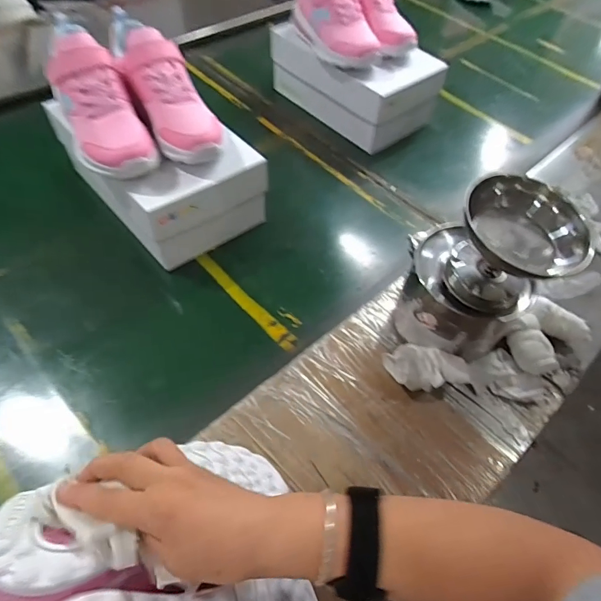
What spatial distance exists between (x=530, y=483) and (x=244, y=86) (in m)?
1.326

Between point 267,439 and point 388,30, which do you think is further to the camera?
point 388,30

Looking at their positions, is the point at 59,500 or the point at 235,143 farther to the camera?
the point at 235,143

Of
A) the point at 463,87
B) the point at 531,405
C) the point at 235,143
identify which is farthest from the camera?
the point at 463,87

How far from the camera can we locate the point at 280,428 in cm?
46.1

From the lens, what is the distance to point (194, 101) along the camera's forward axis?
0.587 metres

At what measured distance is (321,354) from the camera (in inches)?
20.57

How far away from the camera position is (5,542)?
25.1cm

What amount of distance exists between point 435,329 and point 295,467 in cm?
21.3

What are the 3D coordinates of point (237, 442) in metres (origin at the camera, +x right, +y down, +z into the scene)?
(-0.068, 0.158, 0.448)

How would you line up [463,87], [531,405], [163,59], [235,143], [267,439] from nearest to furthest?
1. [267,439]
2. [531,405]
3. [163,59]
4. [235,143]
5. [463,87]

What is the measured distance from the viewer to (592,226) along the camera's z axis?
2.259 ft

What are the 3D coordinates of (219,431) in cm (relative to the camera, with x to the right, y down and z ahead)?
(-8.9, 14.9, 45.8)

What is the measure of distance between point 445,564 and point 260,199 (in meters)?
0.560

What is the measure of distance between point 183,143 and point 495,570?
22.05 inches

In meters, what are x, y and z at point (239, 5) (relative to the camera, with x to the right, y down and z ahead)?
(-0.173, -0.856, 1.331)

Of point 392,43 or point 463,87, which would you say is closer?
point 392,43

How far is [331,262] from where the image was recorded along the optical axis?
827 millimetres

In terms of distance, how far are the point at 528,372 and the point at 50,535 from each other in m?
0.516

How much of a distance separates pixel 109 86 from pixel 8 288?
30.5 centimetres

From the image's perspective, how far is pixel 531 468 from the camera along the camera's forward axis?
118.3 centimetres

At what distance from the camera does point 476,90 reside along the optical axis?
3.482 feet

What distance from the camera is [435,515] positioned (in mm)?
260
